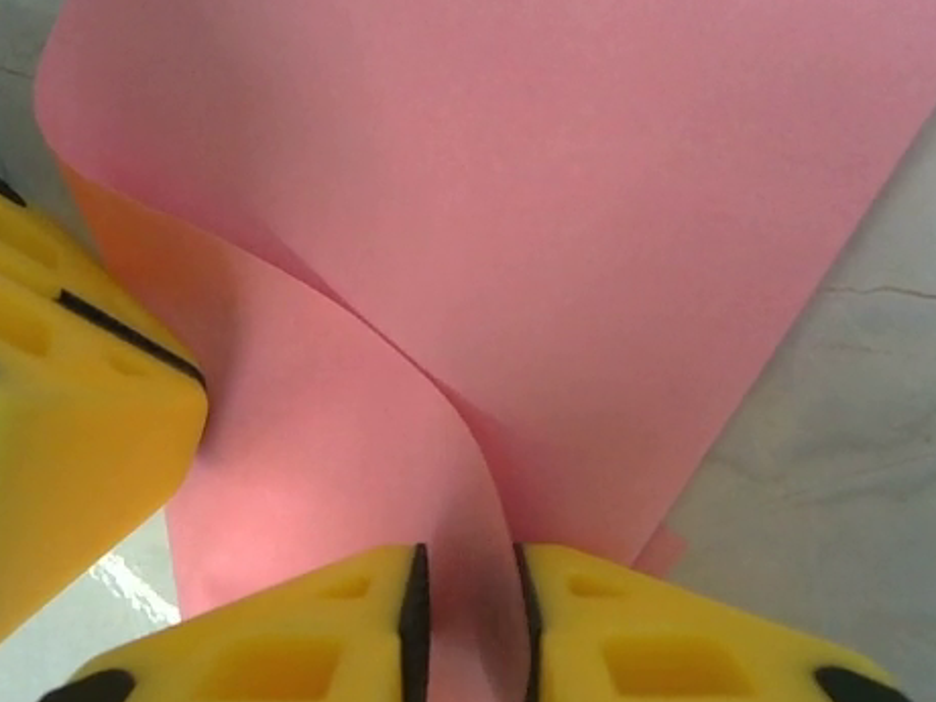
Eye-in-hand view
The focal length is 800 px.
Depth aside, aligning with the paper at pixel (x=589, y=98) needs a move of 0.5 inches to the right and 2.1 inches up.
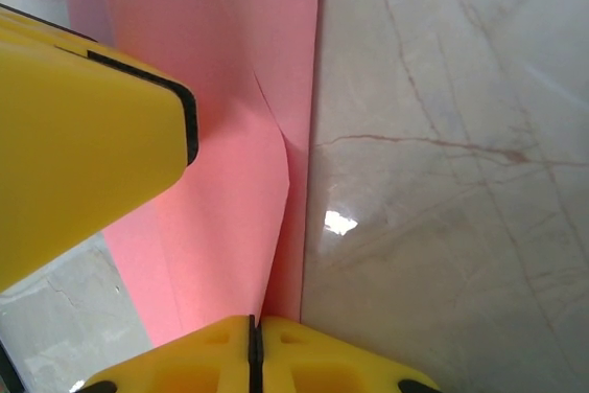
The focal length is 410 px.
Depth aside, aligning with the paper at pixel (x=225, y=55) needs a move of 0.3 inches to the left and 2.3 inches up.
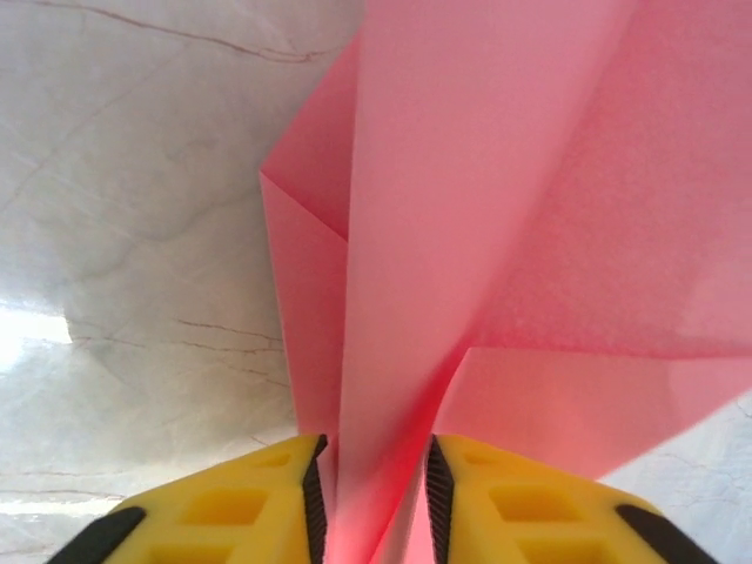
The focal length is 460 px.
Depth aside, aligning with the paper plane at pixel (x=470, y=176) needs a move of 0.7 inches to the right and 2.0 inches up.
